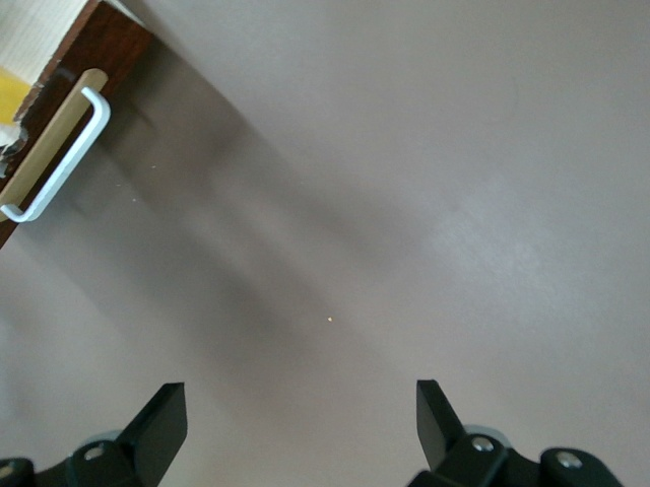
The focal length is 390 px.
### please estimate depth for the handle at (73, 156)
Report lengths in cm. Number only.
39.6

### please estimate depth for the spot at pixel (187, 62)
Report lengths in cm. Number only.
50.5

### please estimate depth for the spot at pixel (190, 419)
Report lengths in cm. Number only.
54.2

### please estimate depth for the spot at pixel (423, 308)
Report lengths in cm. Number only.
46.4

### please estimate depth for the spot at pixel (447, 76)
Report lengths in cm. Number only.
43.9

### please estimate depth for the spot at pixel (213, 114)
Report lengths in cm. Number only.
50.2

